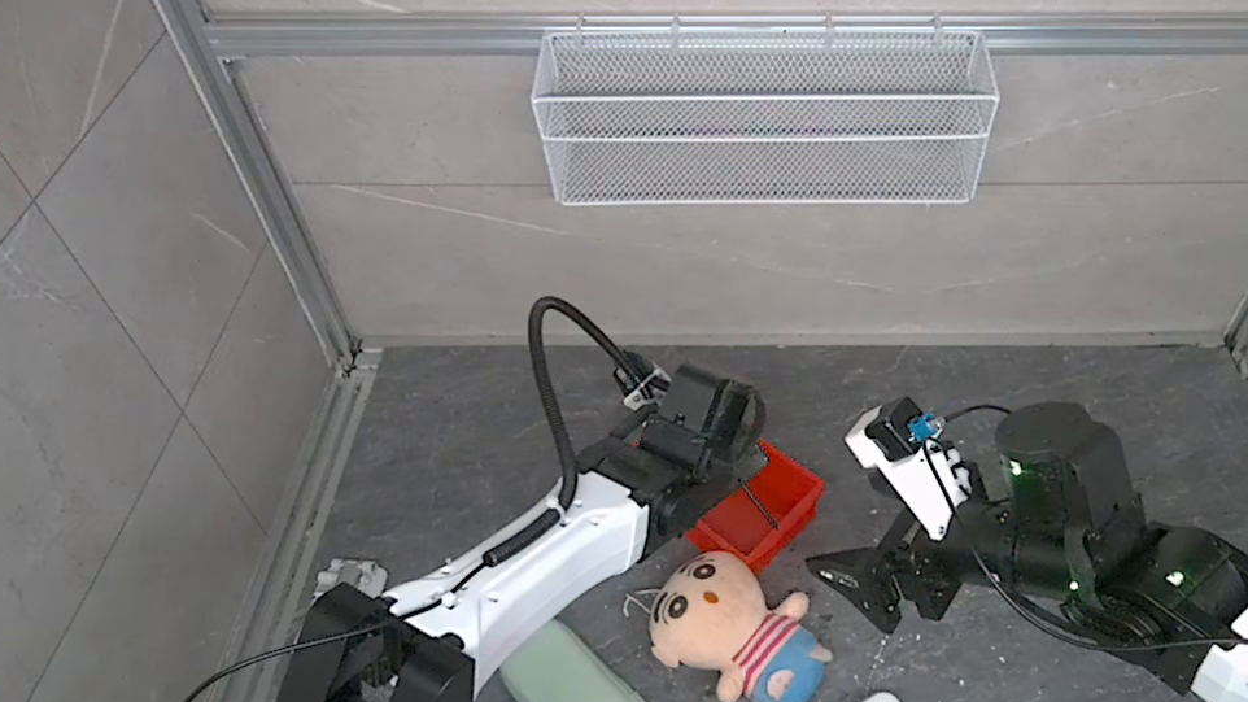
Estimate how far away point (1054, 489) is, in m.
0.550
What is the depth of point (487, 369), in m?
1.220
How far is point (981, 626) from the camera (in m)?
0.978
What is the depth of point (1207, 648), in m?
0.497
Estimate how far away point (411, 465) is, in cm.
111.6
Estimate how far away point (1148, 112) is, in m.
1.025
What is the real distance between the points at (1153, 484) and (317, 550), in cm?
95.2
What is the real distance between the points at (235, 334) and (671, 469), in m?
0.636
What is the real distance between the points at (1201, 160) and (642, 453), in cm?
77.5
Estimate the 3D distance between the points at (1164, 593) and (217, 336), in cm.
94.6
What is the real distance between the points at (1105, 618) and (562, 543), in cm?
31.8
